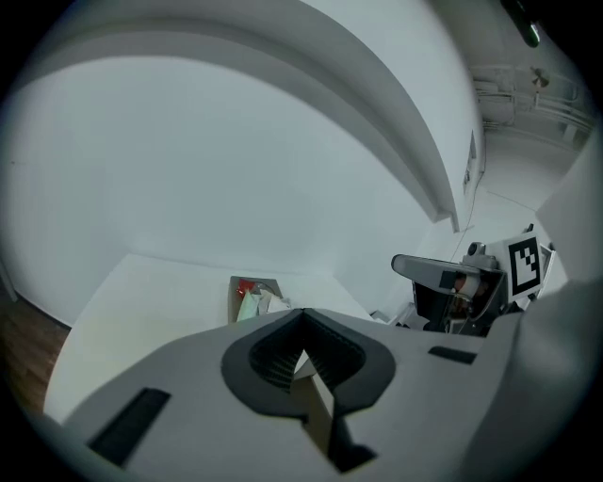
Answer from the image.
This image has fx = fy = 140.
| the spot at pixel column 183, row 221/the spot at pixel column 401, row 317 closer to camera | spot at pixel column 183, row 221 |
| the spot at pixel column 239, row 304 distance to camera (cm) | 25.6 |
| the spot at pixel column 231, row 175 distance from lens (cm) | 33.2 |
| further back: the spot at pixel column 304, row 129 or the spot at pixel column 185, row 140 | spot at pixel column 304, row 129 |
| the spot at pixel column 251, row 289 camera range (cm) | 30.0 |
